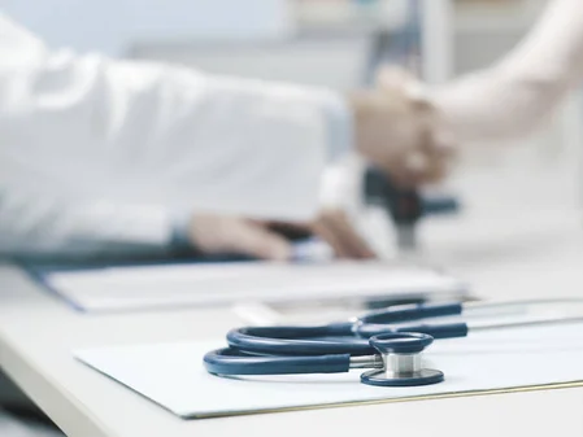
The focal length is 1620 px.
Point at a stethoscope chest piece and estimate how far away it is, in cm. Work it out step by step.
Location: (401, 361)
Edge pixels: (362, 374), (443, 372)
Apparent size = sqrt((443 - 362)^2 + (374 - 372)^2) = 81 px
True size: about 4.3 cm
Depth = focal length * true size / apparent size = 1620 * 4.3 / 81 = 86.0 cm
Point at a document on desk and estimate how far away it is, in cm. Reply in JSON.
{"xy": [455, 359], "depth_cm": 92.4}
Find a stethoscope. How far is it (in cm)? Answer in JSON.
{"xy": [387, 340], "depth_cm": 86.0}
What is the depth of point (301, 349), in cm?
87.8
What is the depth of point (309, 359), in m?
0.87
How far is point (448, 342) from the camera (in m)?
0.97
